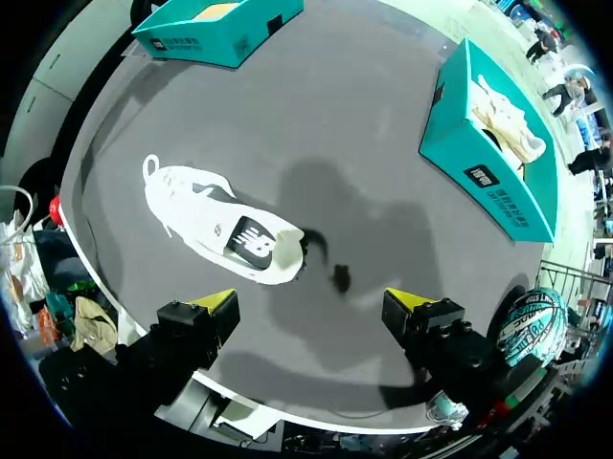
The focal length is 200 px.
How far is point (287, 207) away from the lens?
31.3 cm

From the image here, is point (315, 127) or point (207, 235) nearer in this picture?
point (207, 235)

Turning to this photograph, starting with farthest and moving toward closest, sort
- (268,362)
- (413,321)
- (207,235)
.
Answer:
(268,362) → (207,235) → (413,321)

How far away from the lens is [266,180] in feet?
1.028

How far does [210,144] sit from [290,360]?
1.360ft

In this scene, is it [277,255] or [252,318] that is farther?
[252,318]

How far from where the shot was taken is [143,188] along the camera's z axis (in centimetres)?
30.9

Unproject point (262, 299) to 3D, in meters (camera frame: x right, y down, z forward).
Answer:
(-0.078, 0.130, 0.307)

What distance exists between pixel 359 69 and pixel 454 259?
422 mm

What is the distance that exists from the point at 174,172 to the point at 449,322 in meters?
0.352

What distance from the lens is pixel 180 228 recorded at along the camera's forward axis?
0.784 ft

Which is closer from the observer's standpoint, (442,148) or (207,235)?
(207,235)

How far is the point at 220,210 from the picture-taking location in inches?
8.82

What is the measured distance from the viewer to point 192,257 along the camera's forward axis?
307 millimetres

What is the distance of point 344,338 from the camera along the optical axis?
0.308 metres

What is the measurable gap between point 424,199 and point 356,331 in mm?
259

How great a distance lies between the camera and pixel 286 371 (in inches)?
11.98

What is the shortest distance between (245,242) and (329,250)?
0.128m

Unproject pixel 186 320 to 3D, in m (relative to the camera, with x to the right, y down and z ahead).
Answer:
(-0.049, 0.040, 0.062)

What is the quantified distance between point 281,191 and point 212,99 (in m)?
0.244

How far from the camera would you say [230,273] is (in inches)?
12.11

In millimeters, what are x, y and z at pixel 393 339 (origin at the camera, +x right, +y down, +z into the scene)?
(154, 225, 310)

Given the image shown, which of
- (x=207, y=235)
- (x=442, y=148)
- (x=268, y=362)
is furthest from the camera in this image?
(x=268, y=362)
